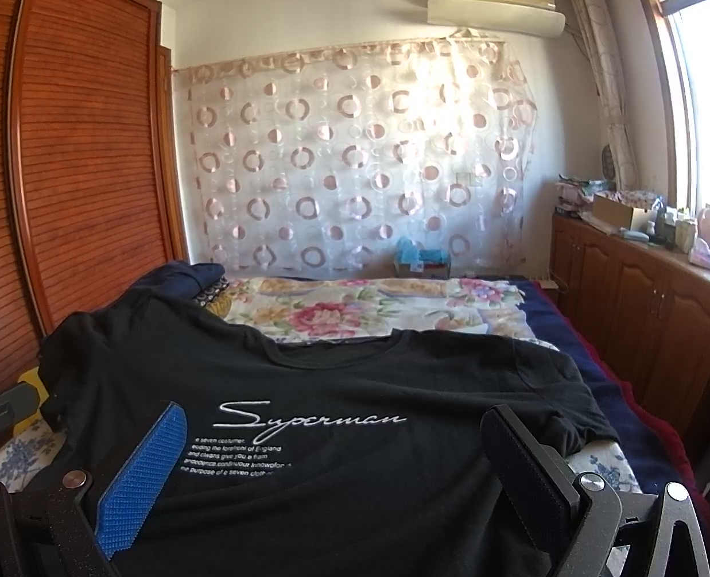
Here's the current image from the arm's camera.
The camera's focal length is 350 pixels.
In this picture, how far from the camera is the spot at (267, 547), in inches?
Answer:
It's about 7.6in away.
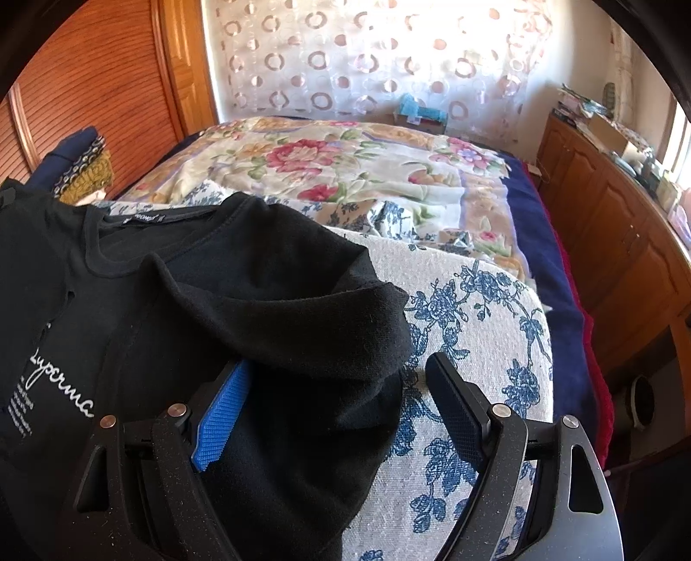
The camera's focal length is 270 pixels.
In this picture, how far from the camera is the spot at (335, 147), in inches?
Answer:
It's about 34.5in away.
